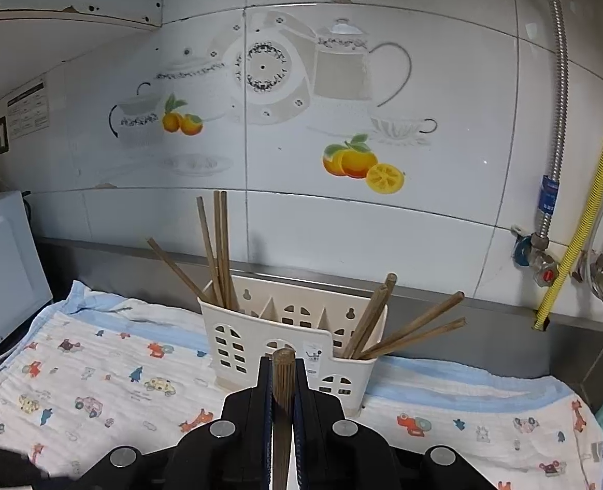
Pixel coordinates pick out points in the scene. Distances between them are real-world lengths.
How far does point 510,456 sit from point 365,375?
0.239m

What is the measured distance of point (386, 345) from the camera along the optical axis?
287 millimetres

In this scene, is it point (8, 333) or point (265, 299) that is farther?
point (8, 333)

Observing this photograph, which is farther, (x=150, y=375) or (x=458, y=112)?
(x=150, y=375)

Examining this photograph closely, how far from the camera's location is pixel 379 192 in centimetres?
38.1

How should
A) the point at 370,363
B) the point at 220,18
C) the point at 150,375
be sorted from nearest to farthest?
the point at 370,363
the point at 220,18
the point at 150,375

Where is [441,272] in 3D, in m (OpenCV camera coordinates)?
(0.190, 0.032, 0.403)

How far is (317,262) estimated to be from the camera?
44.0cm

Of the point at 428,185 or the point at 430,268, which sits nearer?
the point at 428,185

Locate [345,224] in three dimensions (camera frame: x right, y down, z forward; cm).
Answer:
(5.7, -2.7, 40.9)

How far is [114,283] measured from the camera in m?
0.510

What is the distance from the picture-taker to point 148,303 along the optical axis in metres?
0.481

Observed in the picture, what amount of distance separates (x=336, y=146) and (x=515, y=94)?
0.239 meters

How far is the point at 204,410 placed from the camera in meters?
0.343

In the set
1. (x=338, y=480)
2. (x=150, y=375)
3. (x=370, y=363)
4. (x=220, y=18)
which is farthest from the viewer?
(x=150, y=375)

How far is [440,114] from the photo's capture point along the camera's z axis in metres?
0.326

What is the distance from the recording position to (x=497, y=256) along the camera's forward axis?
37.3 cm

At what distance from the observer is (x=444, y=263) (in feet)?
1.302

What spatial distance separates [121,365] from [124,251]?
0.195m

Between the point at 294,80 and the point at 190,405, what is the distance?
41.9 cm

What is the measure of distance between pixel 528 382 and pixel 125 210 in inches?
28.64

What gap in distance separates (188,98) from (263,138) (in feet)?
0.394

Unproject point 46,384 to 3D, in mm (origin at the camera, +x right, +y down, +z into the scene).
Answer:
(-381, 196, 330)
